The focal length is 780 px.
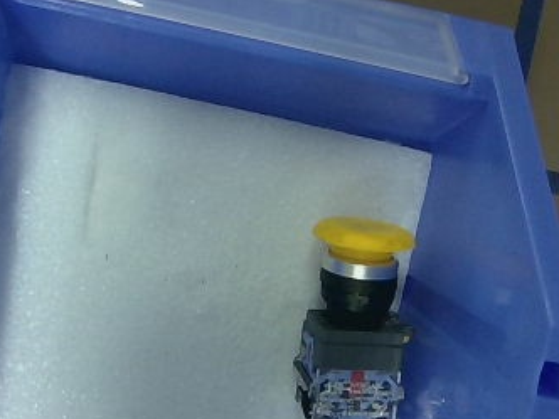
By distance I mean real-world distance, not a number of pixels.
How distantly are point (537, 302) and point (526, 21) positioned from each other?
0.165 m

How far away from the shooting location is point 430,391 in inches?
11.35

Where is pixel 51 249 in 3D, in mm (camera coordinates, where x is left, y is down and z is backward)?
(90, 16, -301)

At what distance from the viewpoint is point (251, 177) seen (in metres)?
0.311

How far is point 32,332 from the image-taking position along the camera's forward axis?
0.997ft

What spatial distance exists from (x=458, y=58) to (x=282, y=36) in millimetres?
65

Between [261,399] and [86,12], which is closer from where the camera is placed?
[86,12]

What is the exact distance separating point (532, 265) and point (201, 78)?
13.1 cm

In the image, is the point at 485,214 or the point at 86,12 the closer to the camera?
the point at 86,12

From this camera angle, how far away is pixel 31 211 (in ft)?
0.978

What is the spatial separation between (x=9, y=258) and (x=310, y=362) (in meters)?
0.124

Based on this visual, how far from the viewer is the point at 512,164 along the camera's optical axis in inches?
10.07

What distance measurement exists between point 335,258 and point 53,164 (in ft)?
0.377

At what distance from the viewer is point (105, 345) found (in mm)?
310

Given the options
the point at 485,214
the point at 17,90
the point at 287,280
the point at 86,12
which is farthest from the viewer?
the point at 287,280

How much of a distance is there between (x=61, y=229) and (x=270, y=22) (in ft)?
0.379

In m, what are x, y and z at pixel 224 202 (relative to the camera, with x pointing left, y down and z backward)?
(0.022, -0.003, -0.311)

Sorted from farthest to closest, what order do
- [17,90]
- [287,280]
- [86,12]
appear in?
[287,280]
[17,90]
[86,12]

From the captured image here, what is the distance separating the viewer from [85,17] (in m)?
0.251

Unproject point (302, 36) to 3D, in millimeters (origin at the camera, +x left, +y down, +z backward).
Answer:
(-8, -59, -264)

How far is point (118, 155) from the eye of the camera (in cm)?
30.1

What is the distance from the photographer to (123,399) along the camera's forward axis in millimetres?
314

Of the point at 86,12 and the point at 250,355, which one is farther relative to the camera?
the point at 250,355
